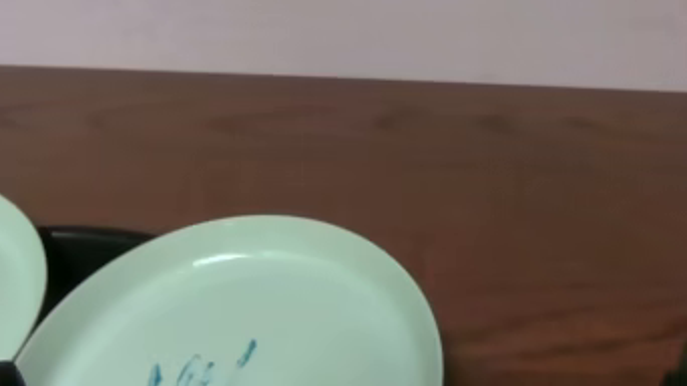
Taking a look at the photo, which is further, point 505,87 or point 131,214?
point 505,87

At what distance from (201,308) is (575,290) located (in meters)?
0.209

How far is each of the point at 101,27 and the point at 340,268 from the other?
0.412 meters

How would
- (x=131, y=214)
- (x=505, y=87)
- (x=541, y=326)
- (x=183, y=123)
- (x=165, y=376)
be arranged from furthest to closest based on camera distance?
1. (x=505, y=87)
2. (x=183, y=123)
3. (x=131, y=214)
4. (x=541, y=326)
5. (x=165, y=376)

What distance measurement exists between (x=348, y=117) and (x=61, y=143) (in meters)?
0.230

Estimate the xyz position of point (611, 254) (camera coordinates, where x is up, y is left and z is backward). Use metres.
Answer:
(-0.038, -0.166, -0.406)

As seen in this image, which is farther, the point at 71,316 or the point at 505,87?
the point at 505,87

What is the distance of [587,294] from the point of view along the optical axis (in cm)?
37.3

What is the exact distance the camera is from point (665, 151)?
20.49 inches

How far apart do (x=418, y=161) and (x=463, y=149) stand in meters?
0.044

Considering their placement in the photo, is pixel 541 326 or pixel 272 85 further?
pixel 272 85

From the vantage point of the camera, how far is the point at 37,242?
0.333m

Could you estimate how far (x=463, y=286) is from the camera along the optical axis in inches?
14.79

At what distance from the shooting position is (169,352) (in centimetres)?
30.2

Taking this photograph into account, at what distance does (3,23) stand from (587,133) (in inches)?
20.93

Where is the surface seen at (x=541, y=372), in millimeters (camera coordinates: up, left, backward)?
(-88, -97, -324)

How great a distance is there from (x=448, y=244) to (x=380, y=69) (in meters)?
0.254

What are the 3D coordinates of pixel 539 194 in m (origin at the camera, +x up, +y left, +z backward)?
(0.000, -0.138, -0.462)

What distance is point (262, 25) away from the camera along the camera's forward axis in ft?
1.930

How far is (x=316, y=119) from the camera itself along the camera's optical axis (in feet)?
1.787

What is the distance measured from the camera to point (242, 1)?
0.576 metres

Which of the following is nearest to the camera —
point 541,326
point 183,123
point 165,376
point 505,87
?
point 165,376

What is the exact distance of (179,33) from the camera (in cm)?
59.2
